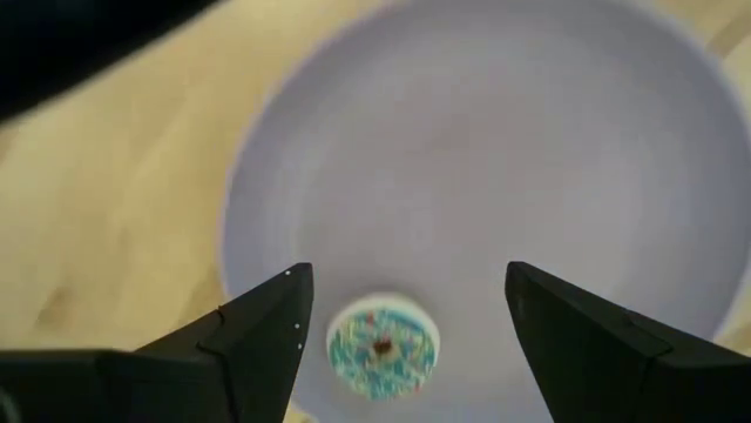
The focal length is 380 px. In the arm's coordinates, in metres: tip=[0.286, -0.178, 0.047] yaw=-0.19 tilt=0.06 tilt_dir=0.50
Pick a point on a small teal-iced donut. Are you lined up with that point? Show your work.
Small teal-iced donut: at (384, 346)
Going straight down, the gripper lands at: (398, 228)
Error right in the image ≈ -0.006 m
Error up in the image ≈ -0.049 m
Image right, in the arm's axes = (cos(yaw), sin(yaw)) = (cos(-0.19), sin(-0.19)) = (0.982, -0.189)
Image up, in the arm's axes = (-sin(yaw), cos(yaw)) = (0.189, 0.982)
Move = error right * image right + error up * image up = -0.006 * (0.982, -0.189) + (-0.049) * (0.189, 0.982) = (-0.015, -0.047) m
Target = tip + move = (0.286, -0.178) + (-0.015, -0.047) = (0.271, -0.225) m
Distance to move = sqrt((-0.015)^2 + (-0.047)^2) = 0.049 m
Lined up (within 0.02 m)? 0.049 >= 0.02, so no
